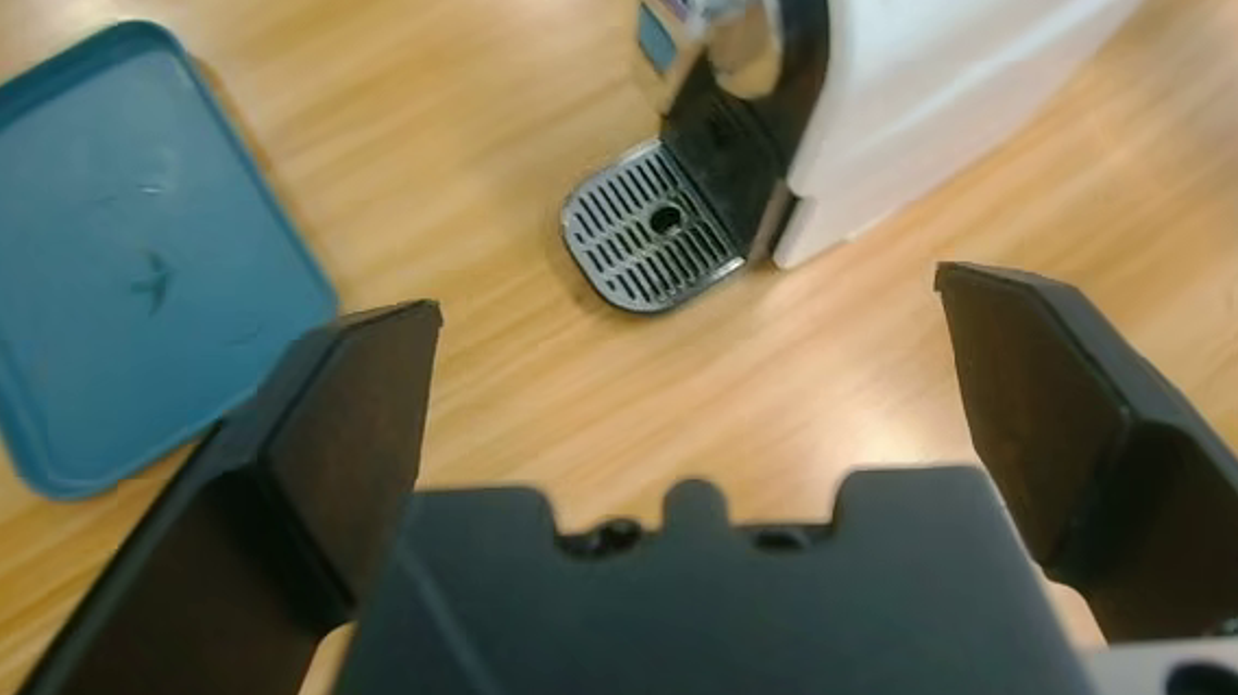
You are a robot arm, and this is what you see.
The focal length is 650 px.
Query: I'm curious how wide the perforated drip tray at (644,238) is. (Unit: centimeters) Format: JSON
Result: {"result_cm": 7.1}
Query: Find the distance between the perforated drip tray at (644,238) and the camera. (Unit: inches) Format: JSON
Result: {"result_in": 13.3}
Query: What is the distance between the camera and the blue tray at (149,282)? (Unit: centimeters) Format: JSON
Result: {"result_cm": 33.3}
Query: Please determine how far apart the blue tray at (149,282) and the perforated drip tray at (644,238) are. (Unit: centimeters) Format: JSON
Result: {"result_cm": 25.8}
